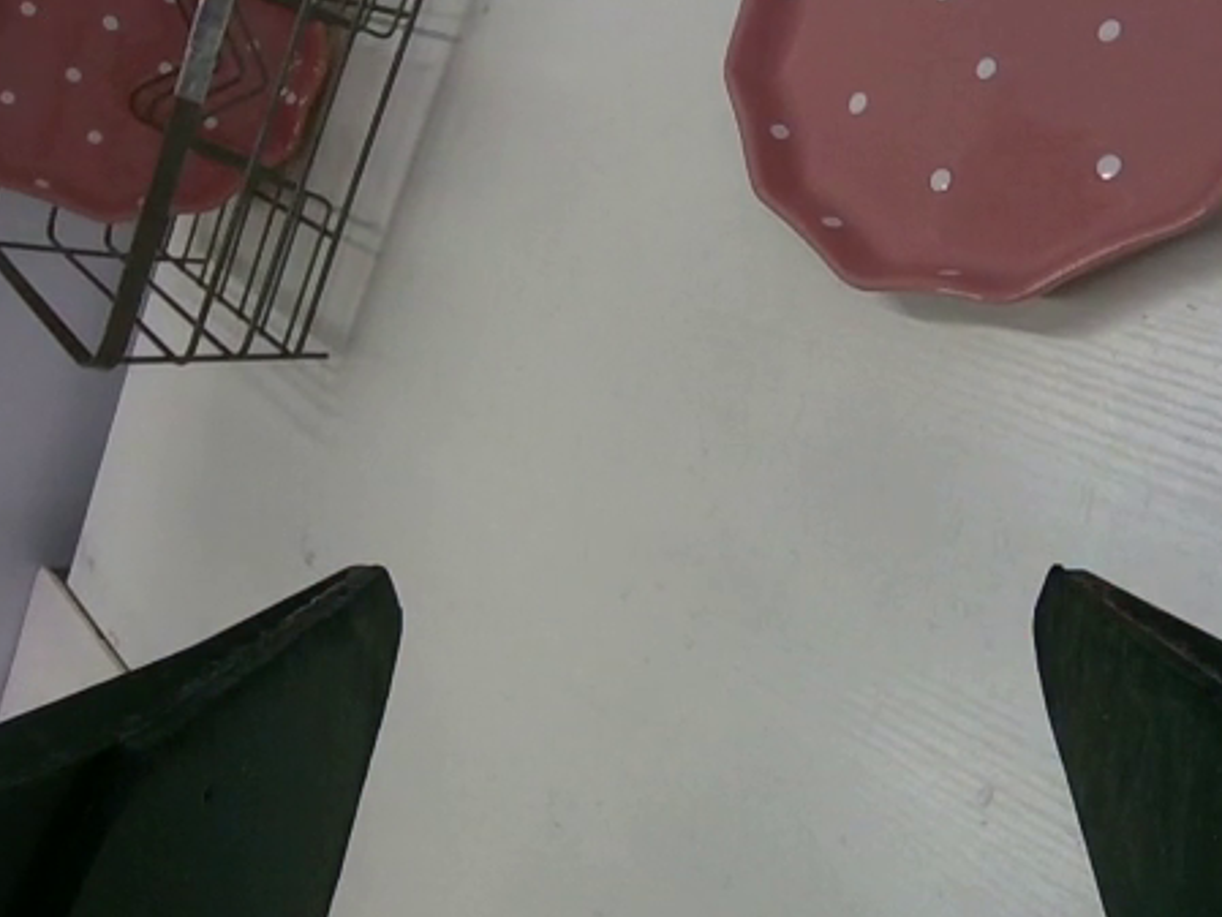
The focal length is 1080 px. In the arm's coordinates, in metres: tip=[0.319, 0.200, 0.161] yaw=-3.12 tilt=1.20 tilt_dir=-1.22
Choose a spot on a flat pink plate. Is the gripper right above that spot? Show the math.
Flat pink plate: pixel (1087, 23)
Where the gripper would land: (1119, 629)
Offset right in the image ≈ 0.009 m (as if seen from straight overhead; perspective puts the point's pixel left of the landing spot)
Offset up in the image ≈ 0.162 m
Image right, in the arm's axes = (cos(yaw), sin(yaw)) = (cos(-3.12), sin(-3.12)) = (-1.000, -0.022)
Image up, in the arm's axes = (-sin(yaw), cos(yaw)) = (0.022, -1.000)
Move = offset right * image right + offset up * image up = 0.009 * (-1.000, -0.022) + 0.162 * (0.022, -1.000) = (-0.005, -0.162) m
Goal = tip + move = (0.319, 0.200) + (-0.005, -0.162) = (0.314, 0.038) m
Length of the move = sqrt((-0.005)^2 + (-0.162)^2) = 0.162 m
Lined up (within 0.02 m)? 0.162 >= 0.02, so no
